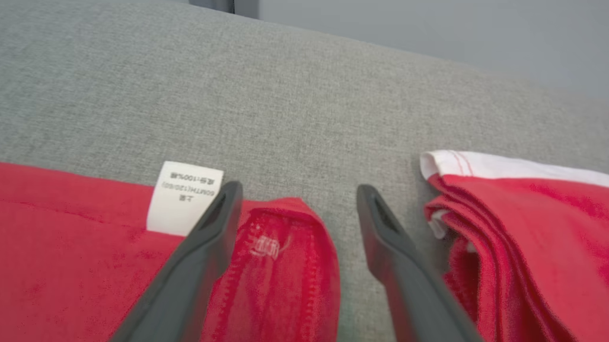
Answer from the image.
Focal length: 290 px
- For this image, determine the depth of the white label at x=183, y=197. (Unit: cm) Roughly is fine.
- Approximately 12cm
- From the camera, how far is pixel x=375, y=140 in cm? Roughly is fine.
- Approximately 17cm
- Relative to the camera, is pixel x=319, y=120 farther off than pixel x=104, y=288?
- Yes
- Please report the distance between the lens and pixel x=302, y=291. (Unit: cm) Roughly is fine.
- Approximately 11cm
